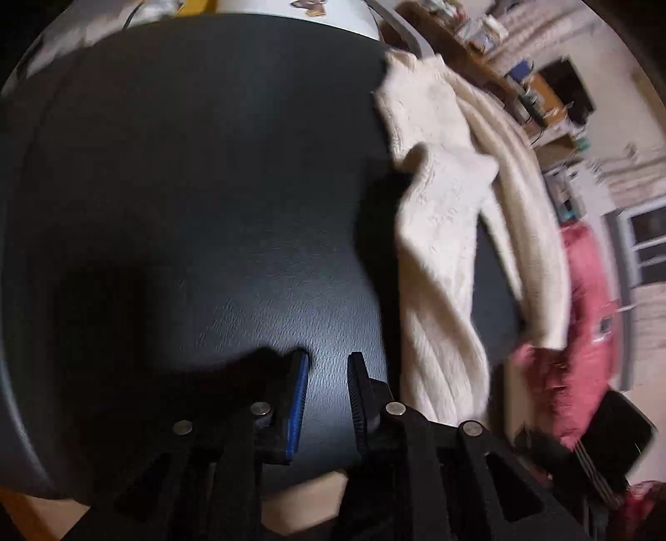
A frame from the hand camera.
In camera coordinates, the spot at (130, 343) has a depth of 9.1 cm.
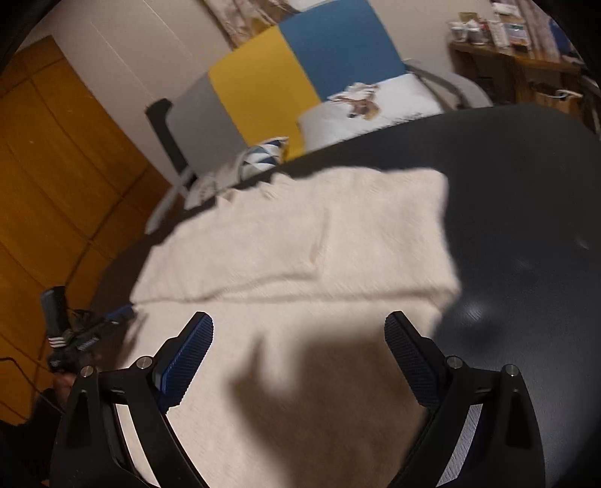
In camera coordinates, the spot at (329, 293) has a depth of 18.5 cm.
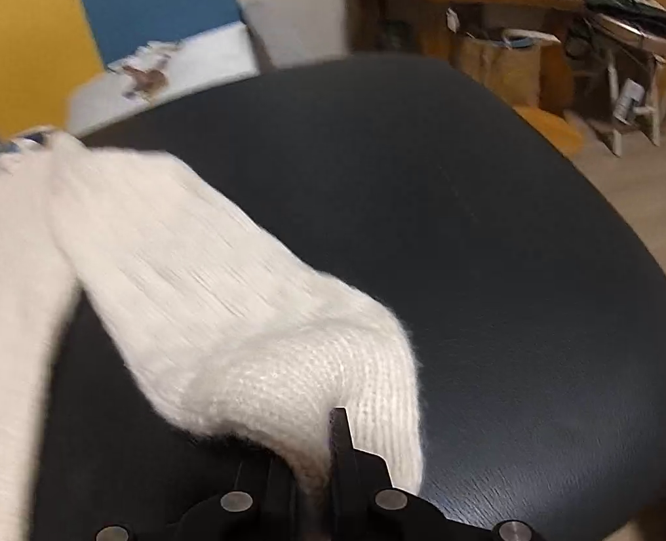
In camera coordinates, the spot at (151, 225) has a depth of 27.7 cm.
